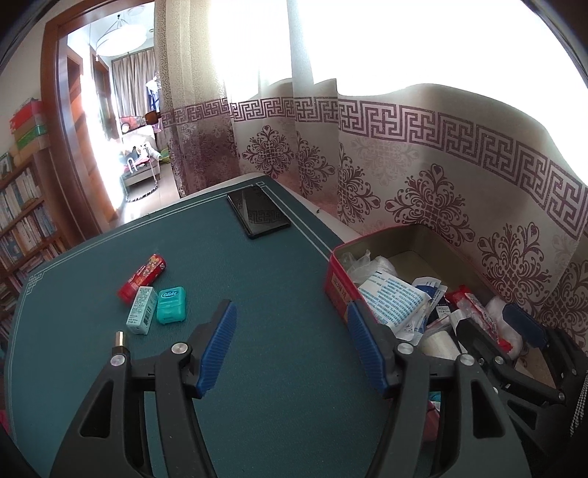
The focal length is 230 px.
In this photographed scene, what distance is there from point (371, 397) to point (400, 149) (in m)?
0.289

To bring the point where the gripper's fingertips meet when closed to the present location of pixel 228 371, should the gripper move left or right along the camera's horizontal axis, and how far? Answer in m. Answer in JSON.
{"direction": "left", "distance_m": 0.066}

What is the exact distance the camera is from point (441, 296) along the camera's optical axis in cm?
20.8

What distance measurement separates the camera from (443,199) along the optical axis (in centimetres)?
24.8

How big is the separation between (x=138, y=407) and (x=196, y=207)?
446 mm

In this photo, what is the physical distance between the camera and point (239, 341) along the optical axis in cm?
23.6

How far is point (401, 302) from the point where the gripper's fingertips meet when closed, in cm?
11.3

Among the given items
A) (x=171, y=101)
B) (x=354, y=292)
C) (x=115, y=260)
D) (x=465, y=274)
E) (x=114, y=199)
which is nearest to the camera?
(x=354, y=292)

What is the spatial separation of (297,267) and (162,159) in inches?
165.95

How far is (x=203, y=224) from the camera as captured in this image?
404mm

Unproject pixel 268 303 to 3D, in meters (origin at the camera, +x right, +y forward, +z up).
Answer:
(-0.026, 0.273, -0.071)

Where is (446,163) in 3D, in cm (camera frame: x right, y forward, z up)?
(19.4, 21.8, 10.3)

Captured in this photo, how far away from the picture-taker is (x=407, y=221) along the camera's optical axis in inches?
12.14

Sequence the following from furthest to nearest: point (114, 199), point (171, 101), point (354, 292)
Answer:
1. point (114, 199)
2. point (171, 101)
3. point (354, 292)

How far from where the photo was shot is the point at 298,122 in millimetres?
381

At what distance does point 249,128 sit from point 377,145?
0.348 m

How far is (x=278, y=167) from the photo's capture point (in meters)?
0.562

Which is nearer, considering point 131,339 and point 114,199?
point 131,339

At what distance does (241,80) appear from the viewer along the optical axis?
0.412 m

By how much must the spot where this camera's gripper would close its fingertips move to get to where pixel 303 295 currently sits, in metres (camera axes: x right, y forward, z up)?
(0.017, 0.150, -0.027)

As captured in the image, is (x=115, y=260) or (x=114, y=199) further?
(x=114, y=199)

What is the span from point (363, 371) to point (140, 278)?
0.312 metres

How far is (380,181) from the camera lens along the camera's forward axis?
0.285 metres

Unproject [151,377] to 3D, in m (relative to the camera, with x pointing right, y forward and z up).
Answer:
(-0.051, 0.061, -0.049)

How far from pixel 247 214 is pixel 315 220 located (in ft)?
0.402

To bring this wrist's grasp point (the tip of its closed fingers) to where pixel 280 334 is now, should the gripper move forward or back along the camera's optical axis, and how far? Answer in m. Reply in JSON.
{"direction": "forward", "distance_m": 0.111}

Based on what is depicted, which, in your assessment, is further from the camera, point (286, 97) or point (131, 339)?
point (286, 97)
